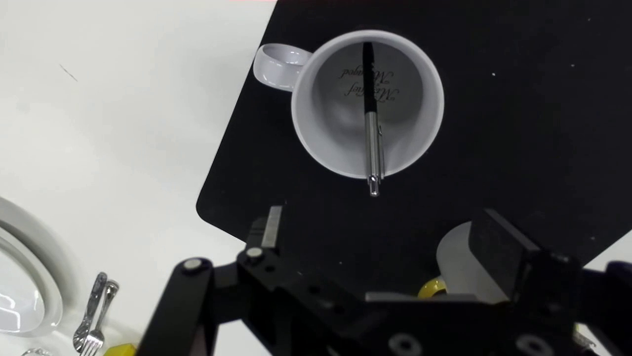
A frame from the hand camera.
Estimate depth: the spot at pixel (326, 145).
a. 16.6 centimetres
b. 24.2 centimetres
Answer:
b
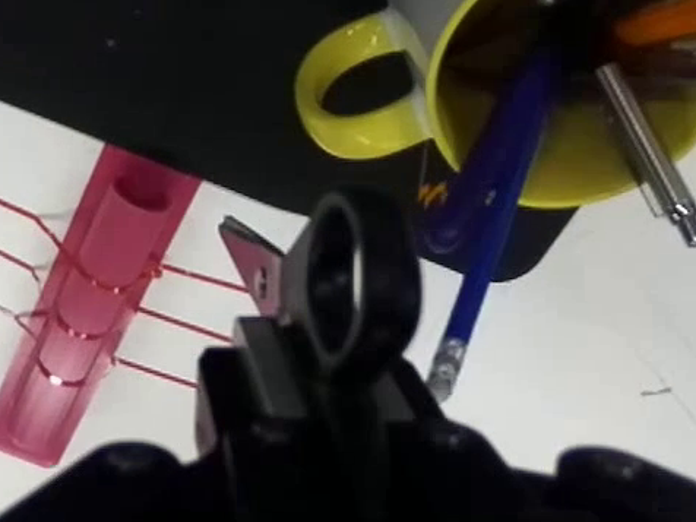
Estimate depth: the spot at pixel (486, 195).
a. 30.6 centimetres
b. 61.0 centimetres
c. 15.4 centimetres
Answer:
a
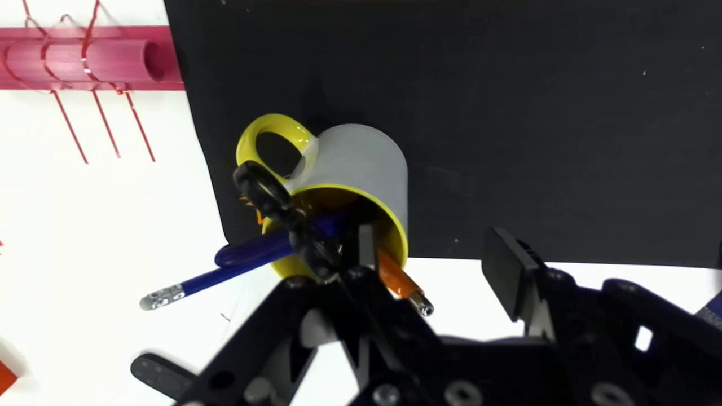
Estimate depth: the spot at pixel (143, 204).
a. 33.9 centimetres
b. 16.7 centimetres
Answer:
a
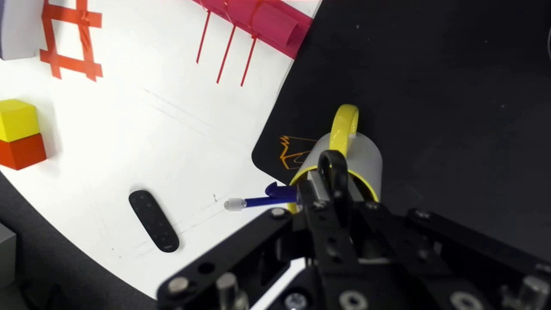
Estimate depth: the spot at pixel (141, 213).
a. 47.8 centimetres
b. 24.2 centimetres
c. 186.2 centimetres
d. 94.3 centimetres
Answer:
a
